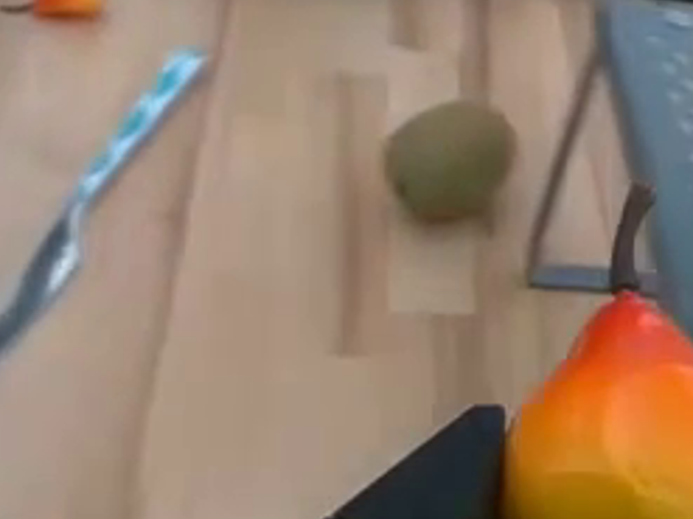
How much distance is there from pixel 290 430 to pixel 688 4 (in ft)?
1.490

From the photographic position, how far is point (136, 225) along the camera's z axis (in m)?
0.446

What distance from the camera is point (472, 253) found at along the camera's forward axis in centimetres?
45.1

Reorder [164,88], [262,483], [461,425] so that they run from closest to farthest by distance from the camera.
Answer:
[461,425]
[262,483]
[164,88]

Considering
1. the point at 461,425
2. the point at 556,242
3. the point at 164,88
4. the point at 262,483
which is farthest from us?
the point at 164,88

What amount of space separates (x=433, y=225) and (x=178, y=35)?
0.628 ft

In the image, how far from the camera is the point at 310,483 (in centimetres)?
36.4

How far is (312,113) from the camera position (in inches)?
20.12

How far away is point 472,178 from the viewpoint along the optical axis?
0.443 meters

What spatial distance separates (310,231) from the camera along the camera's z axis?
0.451 metres

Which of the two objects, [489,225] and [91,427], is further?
[489,225]

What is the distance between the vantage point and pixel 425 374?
1.312ft

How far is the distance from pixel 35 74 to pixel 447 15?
0.787 feet

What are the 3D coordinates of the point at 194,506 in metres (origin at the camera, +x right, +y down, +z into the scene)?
(-0.053, 0.092, 0.356)

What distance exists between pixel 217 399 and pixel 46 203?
0.433ft

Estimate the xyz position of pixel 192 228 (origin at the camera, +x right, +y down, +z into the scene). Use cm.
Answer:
(-6.7, -1.4, 44.8)

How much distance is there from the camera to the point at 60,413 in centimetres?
37.9

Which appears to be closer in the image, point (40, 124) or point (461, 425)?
point (461, 425)

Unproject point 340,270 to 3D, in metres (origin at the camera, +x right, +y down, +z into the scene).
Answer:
(0.000, 0.005, 0.436)

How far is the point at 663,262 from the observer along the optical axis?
248mm

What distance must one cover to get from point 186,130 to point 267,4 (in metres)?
0.125

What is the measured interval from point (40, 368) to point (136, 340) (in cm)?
3.6
